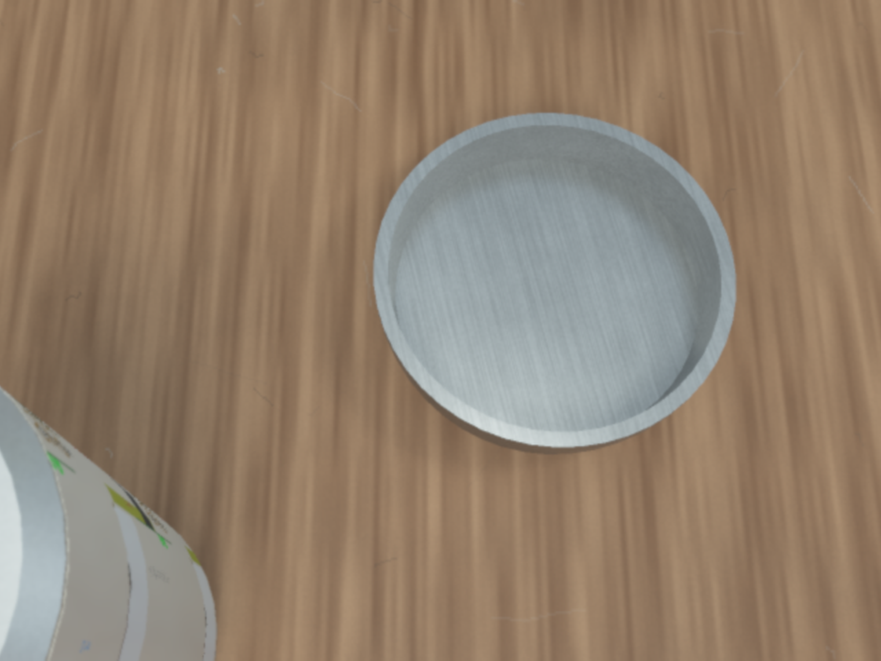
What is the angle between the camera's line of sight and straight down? 20°
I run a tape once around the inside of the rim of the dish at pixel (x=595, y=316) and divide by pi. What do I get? 0.078 m
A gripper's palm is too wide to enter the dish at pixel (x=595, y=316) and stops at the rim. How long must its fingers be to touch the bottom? 0.014 m
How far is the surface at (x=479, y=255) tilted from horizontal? 0°
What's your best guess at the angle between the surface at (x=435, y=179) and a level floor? 84°
